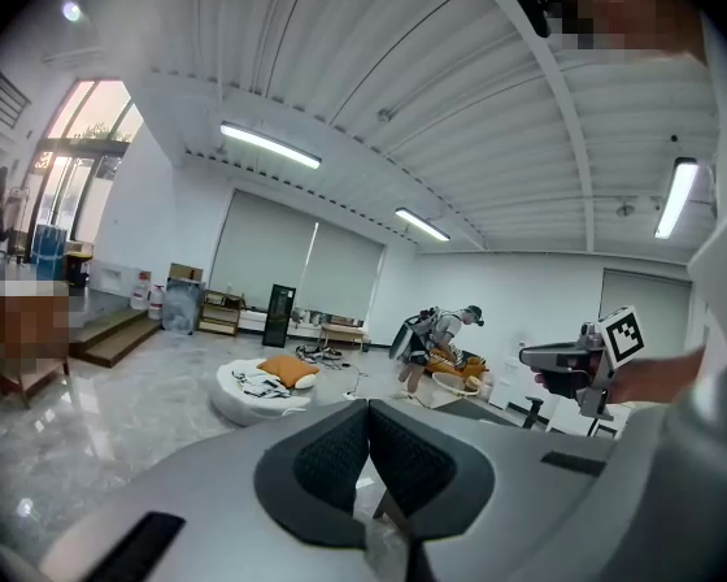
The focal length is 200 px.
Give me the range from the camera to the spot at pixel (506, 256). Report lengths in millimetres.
3251 mm
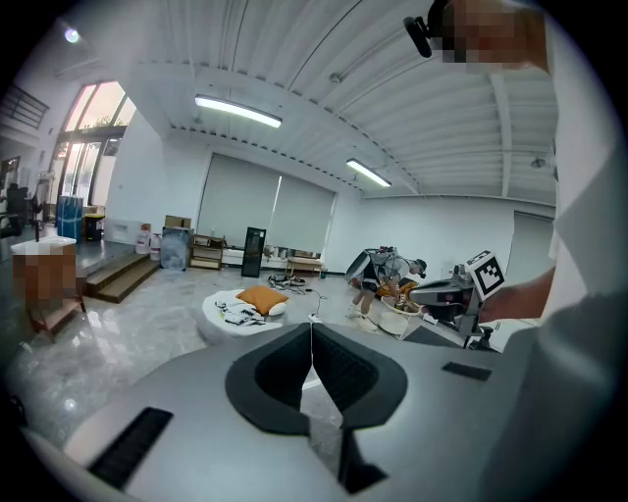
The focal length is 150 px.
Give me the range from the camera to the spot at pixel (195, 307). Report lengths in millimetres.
1520 mm
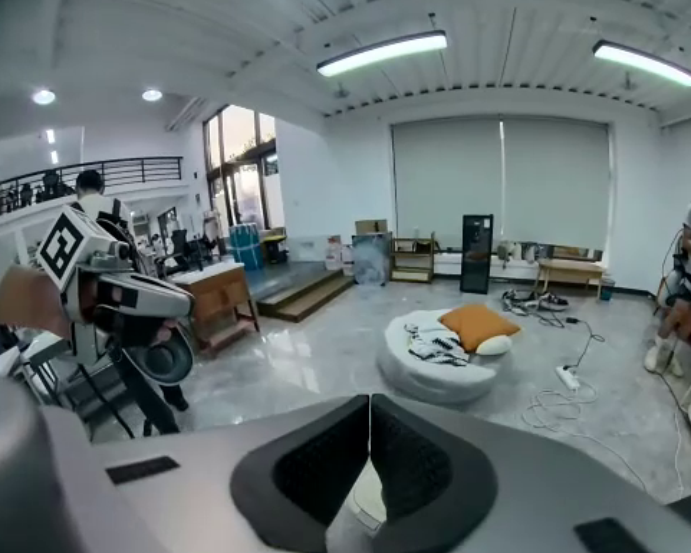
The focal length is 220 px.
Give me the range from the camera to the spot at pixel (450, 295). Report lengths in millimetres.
2661 mm
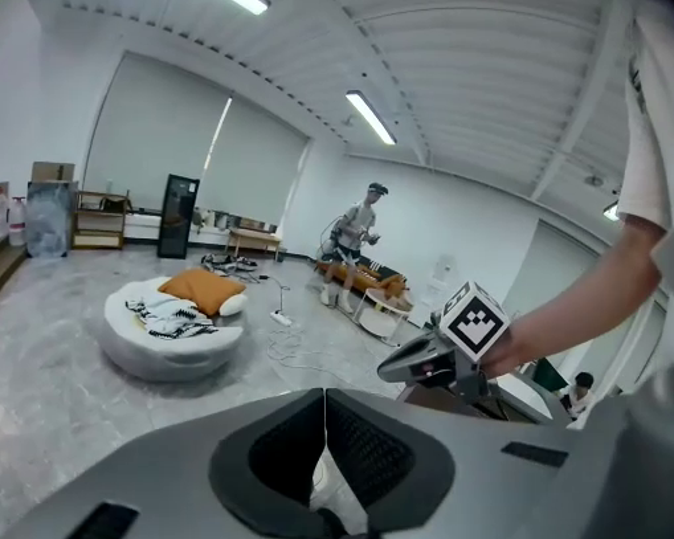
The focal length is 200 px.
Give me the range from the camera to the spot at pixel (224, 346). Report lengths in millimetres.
950 mm
